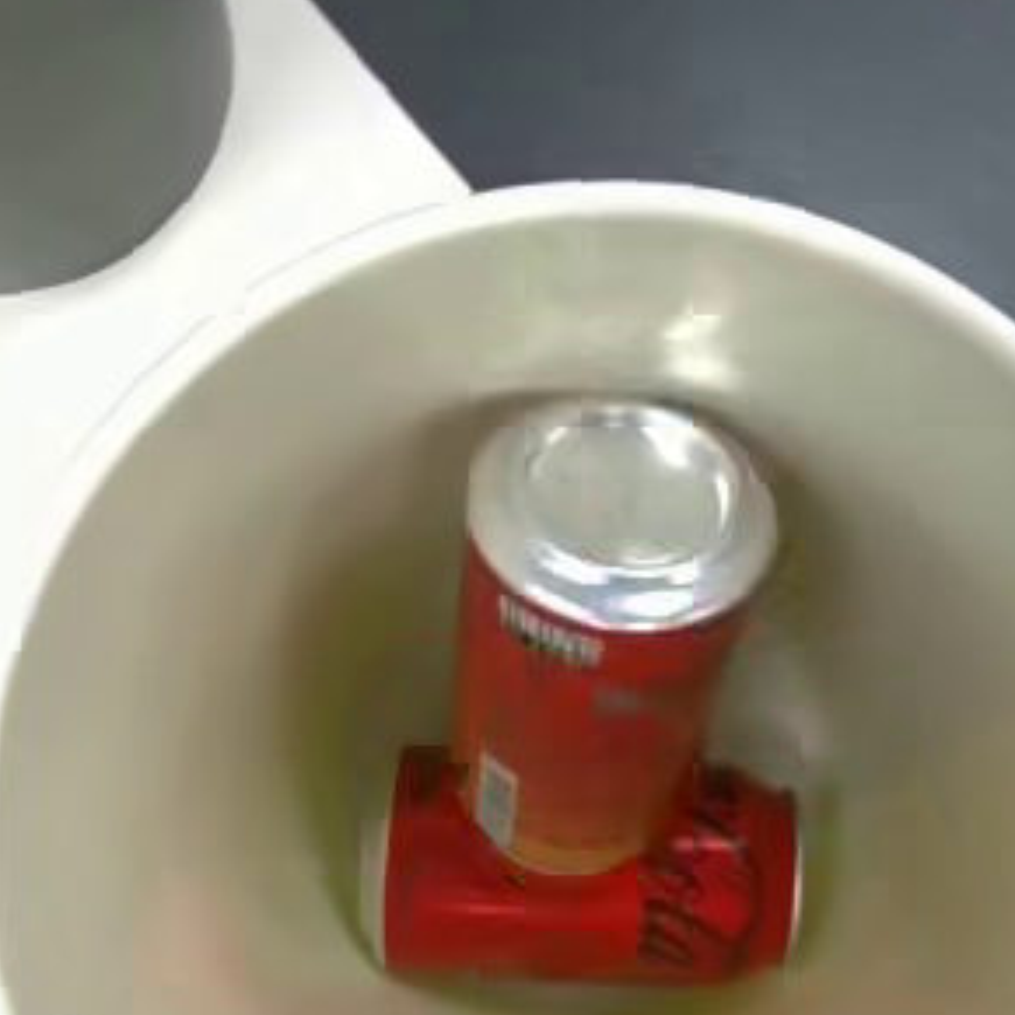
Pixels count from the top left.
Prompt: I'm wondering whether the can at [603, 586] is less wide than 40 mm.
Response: no

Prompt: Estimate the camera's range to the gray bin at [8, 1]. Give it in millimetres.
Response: 295 mm

